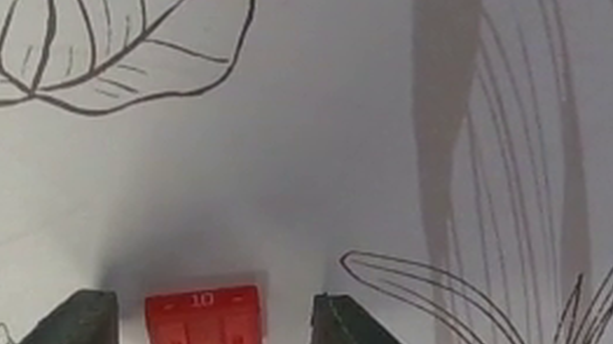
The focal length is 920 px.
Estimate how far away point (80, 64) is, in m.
0.133
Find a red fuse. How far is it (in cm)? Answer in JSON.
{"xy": [197, 328], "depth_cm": 15.2}
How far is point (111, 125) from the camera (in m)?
0.138
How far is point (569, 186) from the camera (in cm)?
14.7
